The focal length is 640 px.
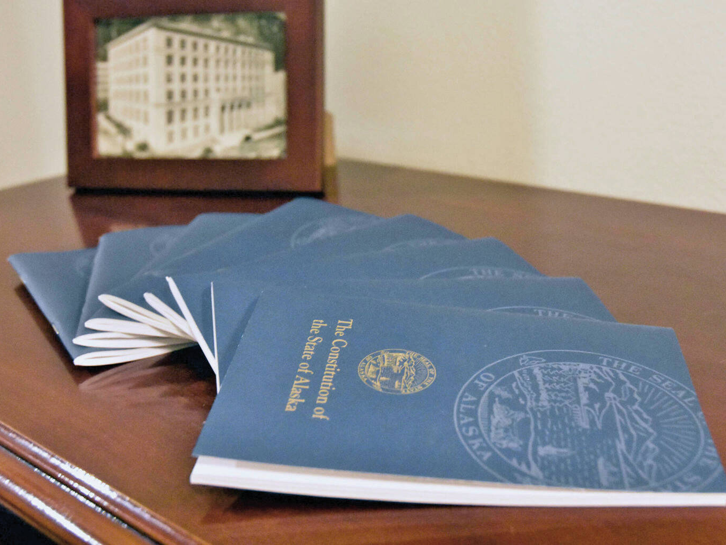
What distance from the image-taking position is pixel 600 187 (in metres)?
1.01

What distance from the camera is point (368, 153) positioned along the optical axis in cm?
124

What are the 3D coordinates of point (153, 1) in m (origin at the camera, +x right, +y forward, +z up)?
(-0.32, 0.97, 0.41)

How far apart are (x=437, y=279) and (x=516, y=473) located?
0.23 meters

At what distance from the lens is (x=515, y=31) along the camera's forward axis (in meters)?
1.01

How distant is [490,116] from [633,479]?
2.70 ft

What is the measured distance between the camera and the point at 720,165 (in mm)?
901

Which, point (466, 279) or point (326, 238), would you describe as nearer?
point (466, 279)

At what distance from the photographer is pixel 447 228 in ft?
2.64

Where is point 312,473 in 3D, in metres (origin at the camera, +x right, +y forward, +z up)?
(-0.03, 0.36, -0.11)

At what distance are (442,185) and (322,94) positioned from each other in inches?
9.9

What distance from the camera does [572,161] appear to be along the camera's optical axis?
1.02 meters

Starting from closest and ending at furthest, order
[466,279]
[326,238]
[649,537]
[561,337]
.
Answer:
1. [649,537]
2. [561,337]
3. [466,279]
4. [326,238]

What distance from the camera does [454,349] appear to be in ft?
1.42

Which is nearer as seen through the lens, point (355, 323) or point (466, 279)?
point (355, 323)

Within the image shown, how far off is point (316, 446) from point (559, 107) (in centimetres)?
81

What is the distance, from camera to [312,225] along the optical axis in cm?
73

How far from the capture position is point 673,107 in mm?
910

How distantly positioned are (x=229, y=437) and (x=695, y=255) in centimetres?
64

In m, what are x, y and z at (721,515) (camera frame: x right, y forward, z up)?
(0.19, 0.35, -0.13)

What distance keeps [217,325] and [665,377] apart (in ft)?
1.00

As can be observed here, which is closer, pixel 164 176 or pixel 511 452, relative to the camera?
pixel 511 452

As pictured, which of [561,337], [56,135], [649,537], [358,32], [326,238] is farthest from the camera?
[56,135]
